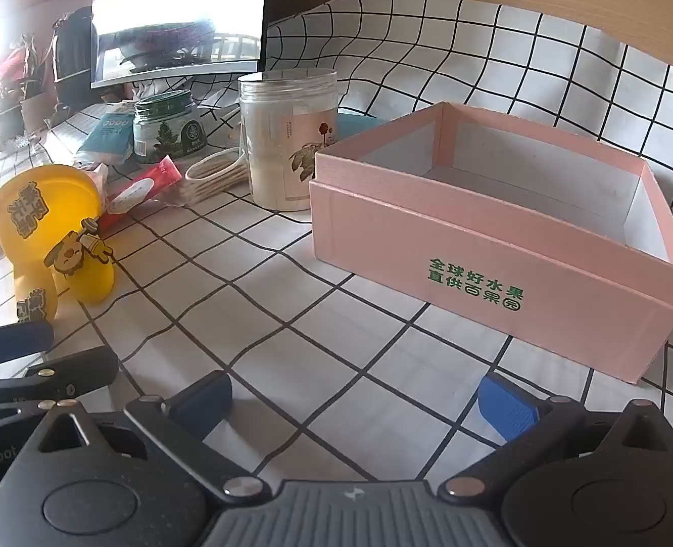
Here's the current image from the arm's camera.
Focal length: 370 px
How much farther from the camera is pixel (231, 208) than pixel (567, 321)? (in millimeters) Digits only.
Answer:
143
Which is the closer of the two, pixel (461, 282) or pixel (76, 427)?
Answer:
pixel (76, 427)
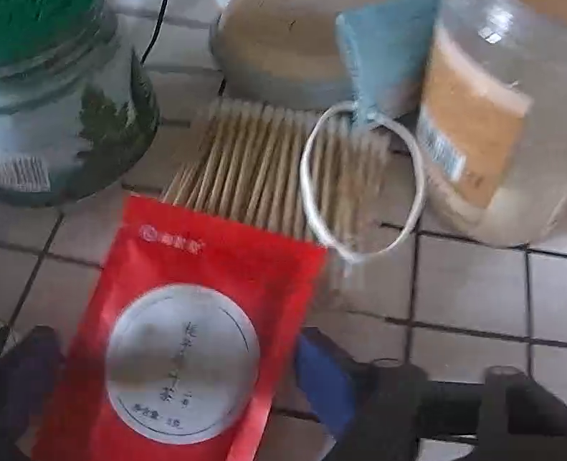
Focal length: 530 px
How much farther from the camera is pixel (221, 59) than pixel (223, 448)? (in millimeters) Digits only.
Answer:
85
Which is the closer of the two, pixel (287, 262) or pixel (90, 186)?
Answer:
pixel (287, 262)
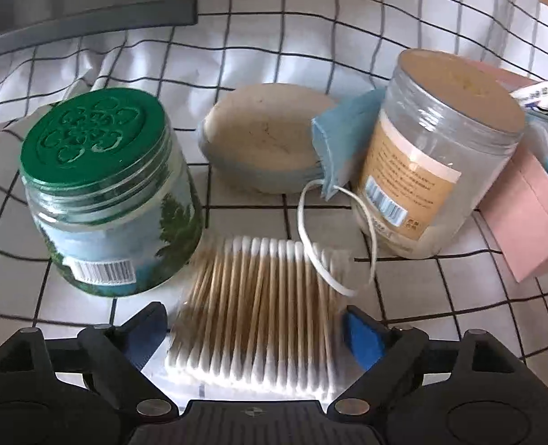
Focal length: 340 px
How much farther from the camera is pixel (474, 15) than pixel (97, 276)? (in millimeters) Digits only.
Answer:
134
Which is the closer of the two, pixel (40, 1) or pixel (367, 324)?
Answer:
pixel (367, 324)
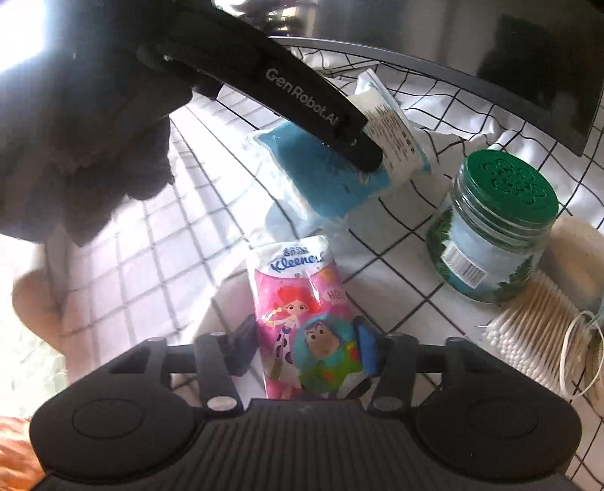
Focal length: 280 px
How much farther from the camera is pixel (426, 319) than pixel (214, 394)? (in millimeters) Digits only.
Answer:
105
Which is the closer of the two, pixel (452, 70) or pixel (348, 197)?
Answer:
pixel (348, 197)
